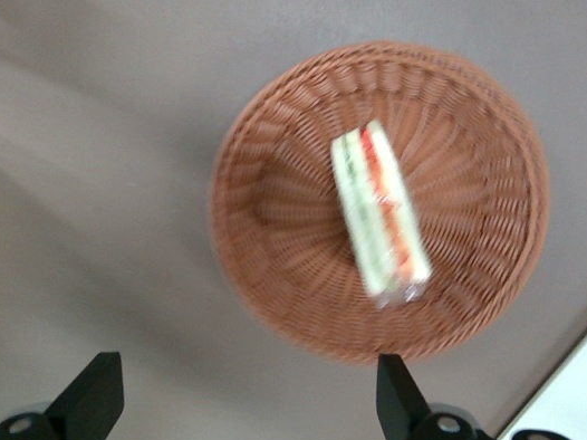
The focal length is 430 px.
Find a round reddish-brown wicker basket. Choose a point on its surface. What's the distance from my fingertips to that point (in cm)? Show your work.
Where the fingertips would meet: pixel (253, 359), depth ~ 16.3 cm
Round reddish-brown wicker basket: pixel (464, 141), depth ~ 39.5 cm
Forward = object depth - fingertip depth = 39.5 - 16.3 = 23.2 cm
Right of the fingertips ~ 17.7 cm
Down from the fingertips ~ -12.5 cm
Straight-line distance = sqrt(forward**2 + right**2 + down**2) = sqrt(23.2**2 + 17.7**2 + (-12.5)**2) = 31.7 cm
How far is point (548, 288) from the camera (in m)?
0.44
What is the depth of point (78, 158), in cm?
45.5
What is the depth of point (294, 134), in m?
0.41
